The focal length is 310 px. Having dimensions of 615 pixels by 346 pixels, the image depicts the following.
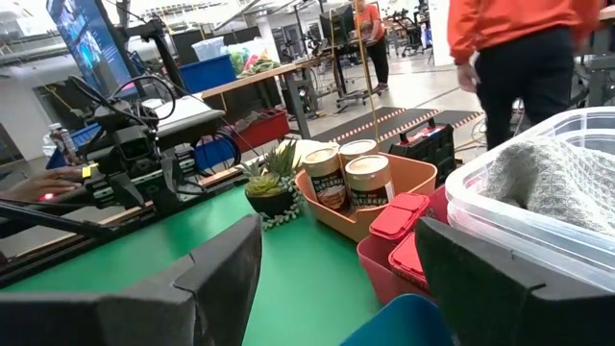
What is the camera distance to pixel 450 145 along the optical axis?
7.153ft

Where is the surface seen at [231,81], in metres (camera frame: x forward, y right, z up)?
(2.340, -0.601, 0.701)

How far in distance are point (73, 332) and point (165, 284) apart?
0.084ft

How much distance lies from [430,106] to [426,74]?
156.1cm

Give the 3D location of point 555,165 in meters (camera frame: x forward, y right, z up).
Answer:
(0.187, 0.148, 0.005)

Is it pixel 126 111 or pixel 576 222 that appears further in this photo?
pixel 126 111

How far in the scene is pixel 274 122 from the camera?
316.0cm

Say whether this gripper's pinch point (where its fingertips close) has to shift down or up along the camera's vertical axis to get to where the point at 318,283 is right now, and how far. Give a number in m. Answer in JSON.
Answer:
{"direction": "down", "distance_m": 0.122}

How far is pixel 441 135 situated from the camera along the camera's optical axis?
2.103m

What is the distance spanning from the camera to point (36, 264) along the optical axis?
2.021 feet

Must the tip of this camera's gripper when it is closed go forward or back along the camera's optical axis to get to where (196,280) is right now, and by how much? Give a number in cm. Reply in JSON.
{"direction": "back", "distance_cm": 4.8}

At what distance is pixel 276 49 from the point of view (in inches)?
170.69

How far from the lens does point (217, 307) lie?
0.224 ft

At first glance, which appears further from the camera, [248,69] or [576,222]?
[248,69]

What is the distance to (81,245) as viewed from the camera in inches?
25.42

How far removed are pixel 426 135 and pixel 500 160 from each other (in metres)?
1.966

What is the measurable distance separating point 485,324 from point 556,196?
0.513ft

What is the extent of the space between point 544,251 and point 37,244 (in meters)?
0.967

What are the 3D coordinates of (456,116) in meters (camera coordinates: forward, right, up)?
(3.347, 1.577, 0.620)

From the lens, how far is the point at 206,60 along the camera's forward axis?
2.219 meters

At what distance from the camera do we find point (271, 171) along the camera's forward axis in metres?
0.585

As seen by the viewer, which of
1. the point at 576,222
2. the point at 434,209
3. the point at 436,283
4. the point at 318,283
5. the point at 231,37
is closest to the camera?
the point at 436,283

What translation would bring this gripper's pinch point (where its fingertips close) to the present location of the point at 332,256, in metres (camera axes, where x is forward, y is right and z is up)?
(0.336, 0.020, -0.099)

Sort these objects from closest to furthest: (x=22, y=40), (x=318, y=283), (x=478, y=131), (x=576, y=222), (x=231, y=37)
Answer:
(x=576, y=222)
(x=318, y=283)
(x=478, y=131)
(x=231, y=37)
(x=22, y=40)

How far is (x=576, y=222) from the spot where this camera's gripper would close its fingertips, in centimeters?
15.3

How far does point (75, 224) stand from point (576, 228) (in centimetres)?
77.9

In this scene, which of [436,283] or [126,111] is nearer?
[436,283]
